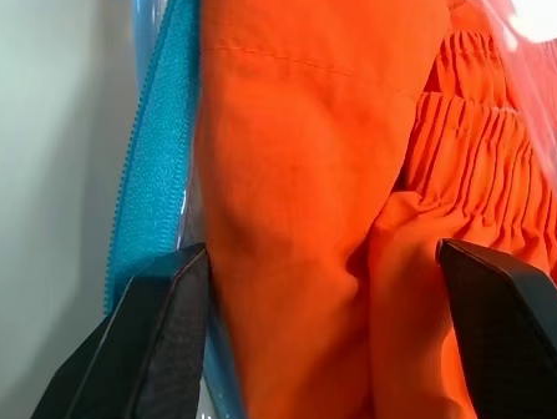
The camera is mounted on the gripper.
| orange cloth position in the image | (314,203) |
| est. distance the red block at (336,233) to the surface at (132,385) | not found |
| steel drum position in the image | not visible |
